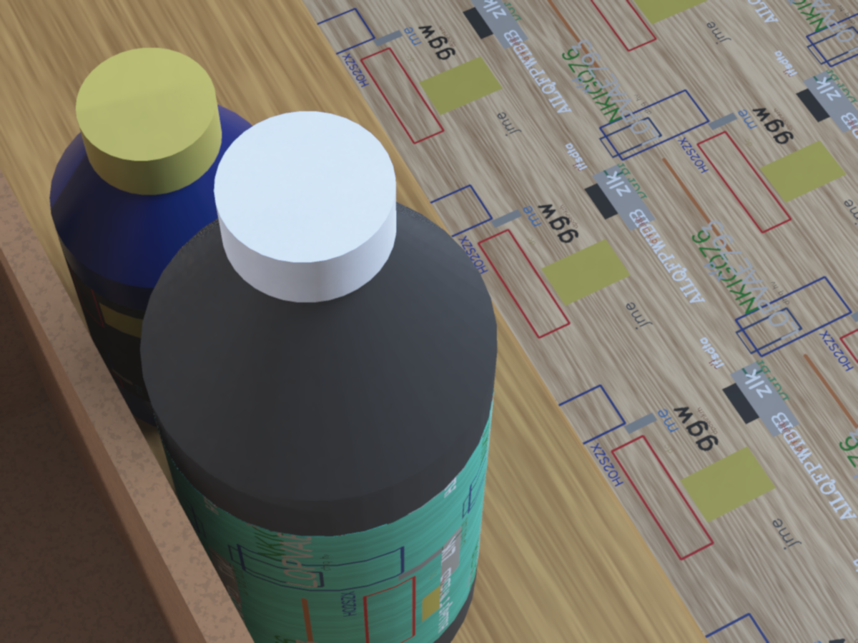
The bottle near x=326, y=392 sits 12 inches from the camera.
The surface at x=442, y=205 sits 51 inches from the camera.
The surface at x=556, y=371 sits 49 inches from the camera.
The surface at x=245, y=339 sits 12 inches from the camera.
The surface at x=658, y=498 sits 47 inches from the camera.
